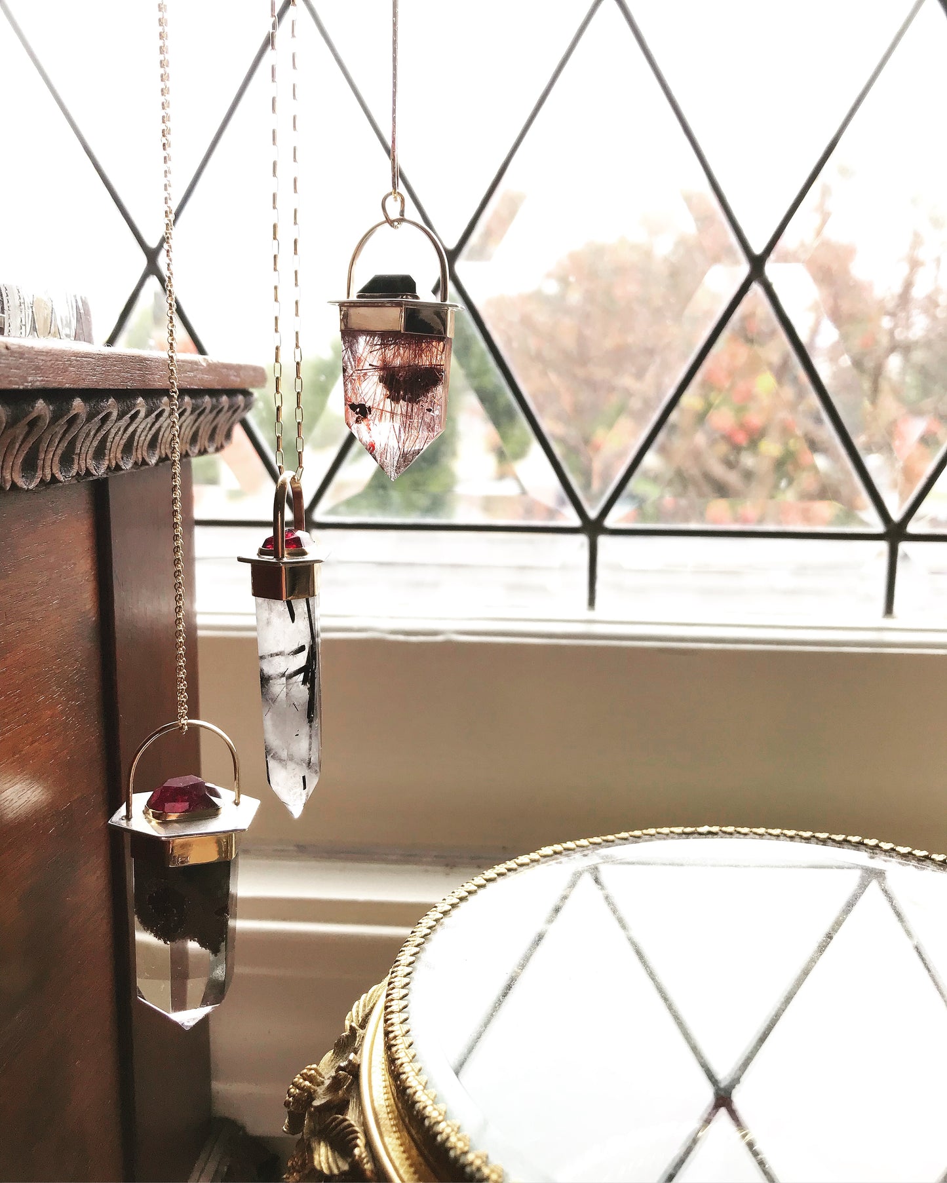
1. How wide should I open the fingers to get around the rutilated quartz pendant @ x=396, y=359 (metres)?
0.020
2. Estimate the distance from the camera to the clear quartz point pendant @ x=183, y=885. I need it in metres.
0.256
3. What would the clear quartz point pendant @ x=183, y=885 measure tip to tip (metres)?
0.056
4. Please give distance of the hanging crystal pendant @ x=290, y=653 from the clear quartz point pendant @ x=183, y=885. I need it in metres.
0.046
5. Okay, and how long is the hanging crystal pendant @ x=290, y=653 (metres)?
0.063
